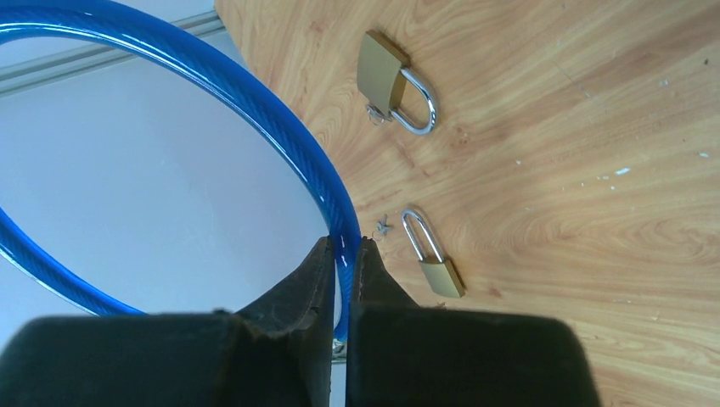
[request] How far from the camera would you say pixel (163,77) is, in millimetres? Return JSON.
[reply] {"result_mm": 696}
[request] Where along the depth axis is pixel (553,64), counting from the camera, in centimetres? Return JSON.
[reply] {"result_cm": 21.6}
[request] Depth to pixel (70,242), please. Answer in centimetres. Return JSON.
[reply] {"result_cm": 61.1}
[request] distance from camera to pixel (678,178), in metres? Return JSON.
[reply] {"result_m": 0.190}
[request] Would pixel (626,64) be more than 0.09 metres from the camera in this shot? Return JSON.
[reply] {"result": true}
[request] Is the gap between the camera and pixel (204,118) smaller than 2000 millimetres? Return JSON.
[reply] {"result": true}
